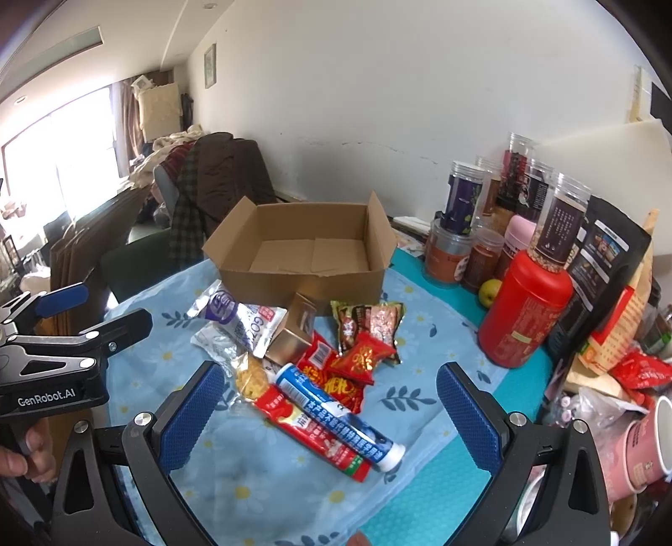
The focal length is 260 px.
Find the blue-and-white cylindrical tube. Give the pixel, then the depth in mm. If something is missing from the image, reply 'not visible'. (338, 420), 215 millimetres
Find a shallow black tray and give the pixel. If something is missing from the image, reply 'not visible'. not visible
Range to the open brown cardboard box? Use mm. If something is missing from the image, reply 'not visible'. 509 millimetres
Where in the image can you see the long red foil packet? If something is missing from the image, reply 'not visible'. (311, 433)
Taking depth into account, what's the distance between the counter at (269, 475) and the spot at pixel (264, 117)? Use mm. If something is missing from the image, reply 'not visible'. 1370 millimetres
